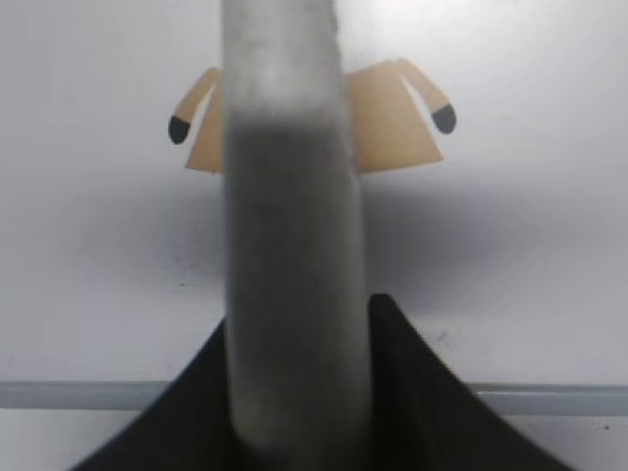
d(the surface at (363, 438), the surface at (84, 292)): 99mm.
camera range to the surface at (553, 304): 142mm.
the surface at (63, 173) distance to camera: 152mm.
